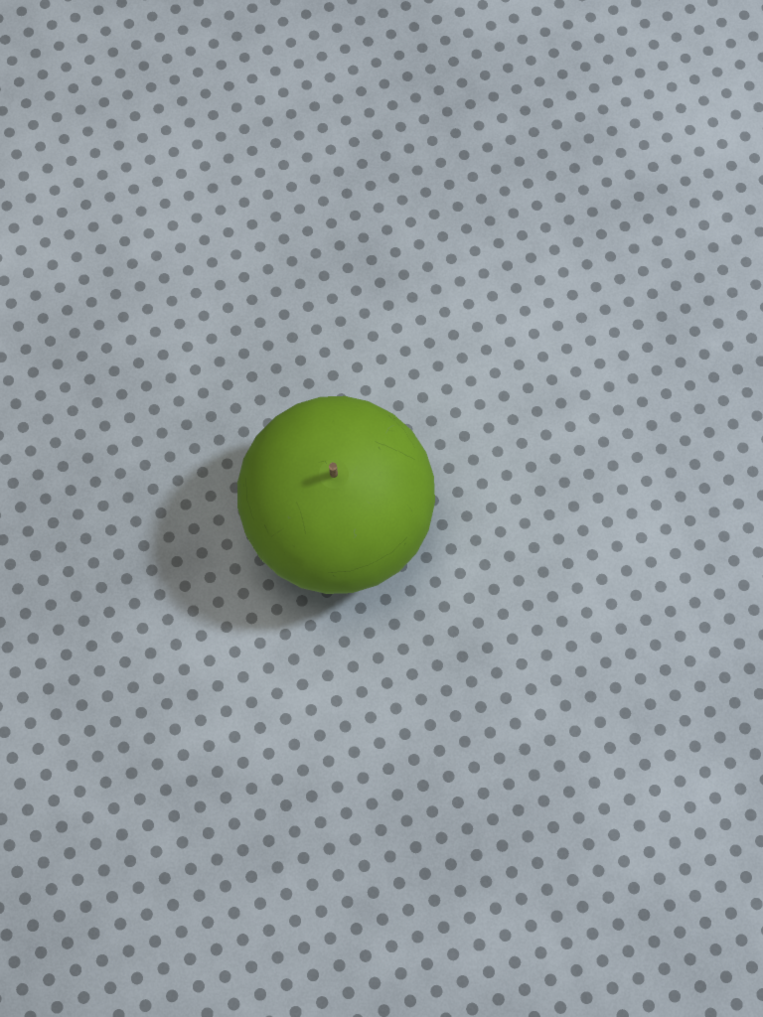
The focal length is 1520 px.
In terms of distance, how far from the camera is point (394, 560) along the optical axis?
493 millimetres

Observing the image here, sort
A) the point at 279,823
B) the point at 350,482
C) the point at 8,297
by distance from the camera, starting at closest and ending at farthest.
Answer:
the point at 350,482, the point at 279,823, the point at 8,297

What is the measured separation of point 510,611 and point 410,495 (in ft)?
0.228

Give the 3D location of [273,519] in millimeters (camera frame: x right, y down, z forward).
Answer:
(-34, 4, 484)

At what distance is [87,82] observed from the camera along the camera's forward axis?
57.3 cm

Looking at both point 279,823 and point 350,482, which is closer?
point 350,482

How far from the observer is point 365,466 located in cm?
48.1

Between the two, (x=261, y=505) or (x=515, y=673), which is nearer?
(x=261, y=505)

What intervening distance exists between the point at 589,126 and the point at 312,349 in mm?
135

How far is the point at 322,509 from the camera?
478 mm

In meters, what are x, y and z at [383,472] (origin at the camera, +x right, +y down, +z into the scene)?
(0.001, -0.012, 0.482)

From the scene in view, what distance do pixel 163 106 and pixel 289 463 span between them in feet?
0.562

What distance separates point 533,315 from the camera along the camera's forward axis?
55.4cm

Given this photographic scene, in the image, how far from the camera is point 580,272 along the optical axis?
0.558 metres

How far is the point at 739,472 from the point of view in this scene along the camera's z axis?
0.542 metres

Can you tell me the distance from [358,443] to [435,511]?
0.216 feet

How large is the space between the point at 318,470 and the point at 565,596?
0.357ft

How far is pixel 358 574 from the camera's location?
0.490 m

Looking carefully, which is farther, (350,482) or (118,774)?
(118,774)

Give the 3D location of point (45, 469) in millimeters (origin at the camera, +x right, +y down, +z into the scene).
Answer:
(-120, -14, 542)

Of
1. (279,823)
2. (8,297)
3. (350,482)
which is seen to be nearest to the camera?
(350,482)

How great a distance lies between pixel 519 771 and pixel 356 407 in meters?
0.137

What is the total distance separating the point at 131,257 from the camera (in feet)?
1.832
